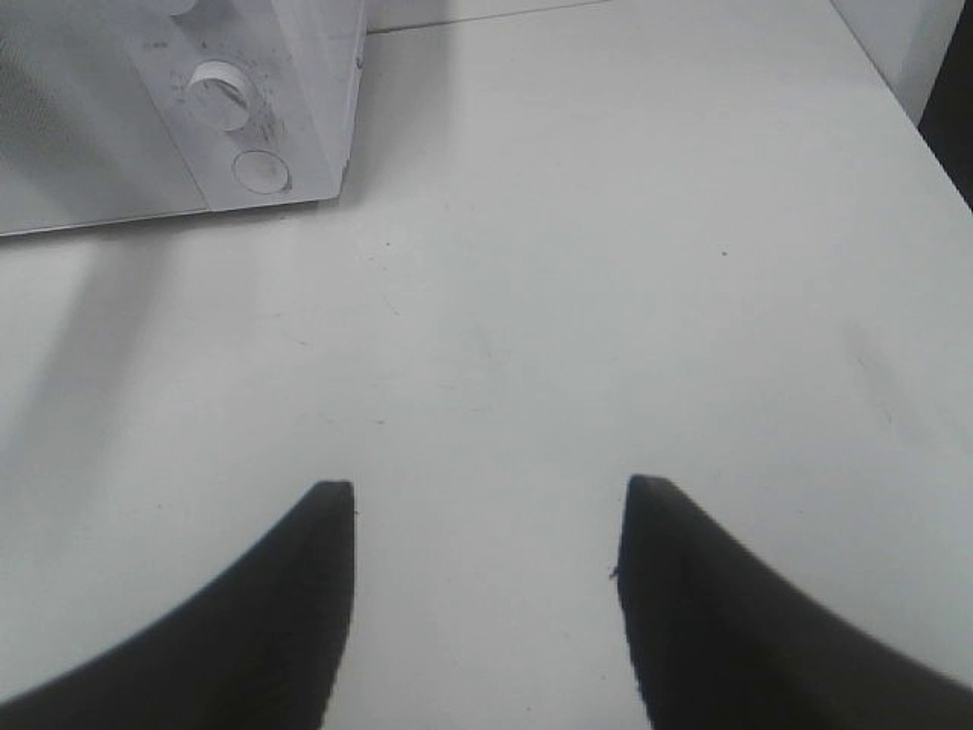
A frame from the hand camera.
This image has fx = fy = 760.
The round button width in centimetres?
roughly 3.6 cm
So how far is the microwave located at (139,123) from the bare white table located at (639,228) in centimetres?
That's roughly 32.3 cm.
